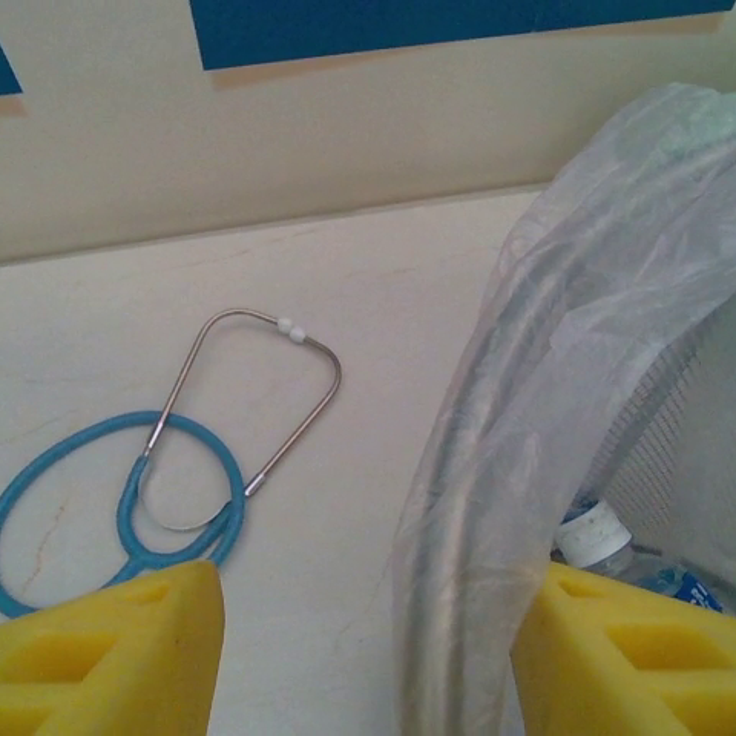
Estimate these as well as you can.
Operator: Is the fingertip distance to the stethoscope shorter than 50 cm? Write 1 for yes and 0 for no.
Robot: 1
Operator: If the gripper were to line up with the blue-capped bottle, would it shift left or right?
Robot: right
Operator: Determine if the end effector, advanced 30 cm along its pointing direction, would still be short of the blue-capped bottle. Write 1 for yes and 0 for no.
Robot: 0
